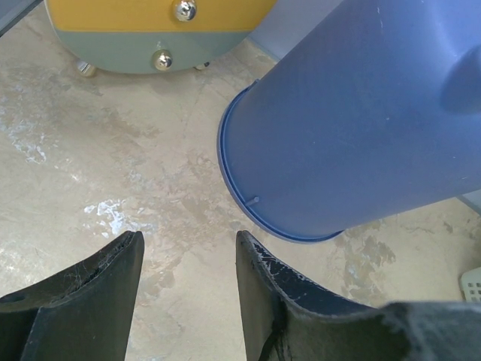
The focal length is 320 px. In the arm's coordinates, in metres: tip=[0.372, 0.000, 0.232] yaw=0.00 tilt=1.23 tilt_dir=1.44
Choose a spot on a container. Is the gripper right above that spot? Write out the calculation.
Container: pixel (372, 131)
Spot straight below the gripper: (122, 275)
Gap right in the picture ≈ 0.150 m
Gap up in the picture ≈ 0.096 m
Picture right, in the arm's axes = (cos(yaw), sin(yaw)) = (cos(0.00), sin(0.00)) = (1.000, 0.000)
Picture up, in the arm's axes = (-sin(yaw), cos(yaw)) = (0.000, 1.000)
Move = gap right × picture right + gap up × picture up = 0.150 × (1.000, 0.000) + 0.096 × (0.000, 1.000) = (0.150, 0.096) m
New position = tip + move = (0.372, 0.000) + (0.150, 0.096) = (0.522, 0.096) m
Length of the move = √(0.150² + 0.096²) = 0.178 m
Lined up (within 0.02 m)? 0.178 ≥ 0.02, so no
